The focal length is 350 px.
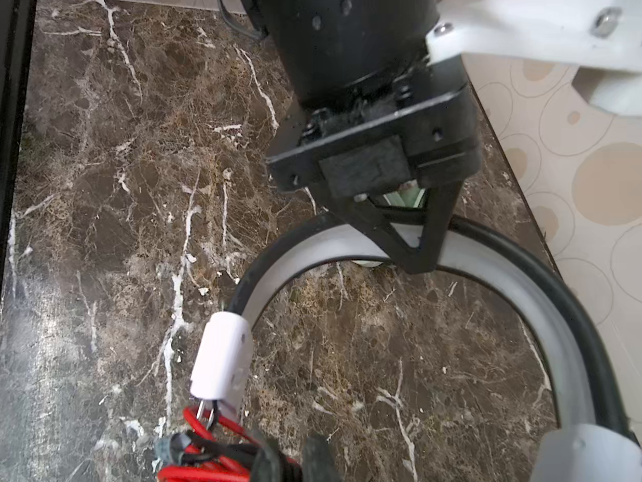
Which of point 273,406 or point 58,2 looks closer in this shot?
point 273,406

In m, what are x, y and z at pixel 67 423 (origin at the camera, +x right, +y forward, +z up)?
(-0.226, 0.289, -0.152)

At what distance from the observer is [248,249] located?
0.411 m

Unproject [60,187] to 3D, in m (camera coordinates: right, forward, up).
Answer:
(-0.293, 0.372, 0.056)

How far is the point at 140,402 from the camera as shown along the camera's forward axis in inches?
12.33

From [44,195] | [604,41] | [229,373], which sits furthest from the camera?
[44,195]

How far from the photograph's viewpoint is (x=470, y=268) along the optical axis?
181 mm

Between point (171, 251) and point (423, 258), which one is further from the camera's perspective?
point (171, 251)

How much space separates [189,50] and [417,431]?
1.847ft

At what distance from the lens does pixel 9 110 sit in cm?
38.9

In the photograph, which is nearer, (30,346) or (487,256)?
(487,256)

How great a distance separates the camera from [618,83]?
0.120 m

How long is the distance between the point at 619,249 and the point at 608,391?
50.4 centimetres

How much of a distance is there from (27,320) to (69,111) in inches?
9.63

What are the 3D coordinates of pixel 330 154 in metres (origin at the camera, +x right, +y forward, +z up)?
(0.003, 0.112, 0.026)

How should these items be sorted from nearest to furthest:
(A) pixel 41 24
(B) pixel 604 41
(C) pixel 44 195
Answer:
1. (B) pixel 604 41
2. (C) pixel 44 195
3. (A) pixel 41 24

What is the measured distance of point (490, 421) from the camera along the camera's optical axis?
41.7cm

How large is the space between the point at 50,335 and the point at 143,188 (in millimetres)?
175

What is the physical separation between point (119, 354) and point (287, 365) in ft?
0.554

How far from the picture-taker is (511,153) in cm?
65.5

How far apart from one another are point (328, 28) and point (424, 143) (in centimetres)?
4.5

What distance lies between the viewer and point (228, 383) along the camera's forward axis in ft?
0.466

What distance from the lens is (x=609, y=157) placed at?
0.525m
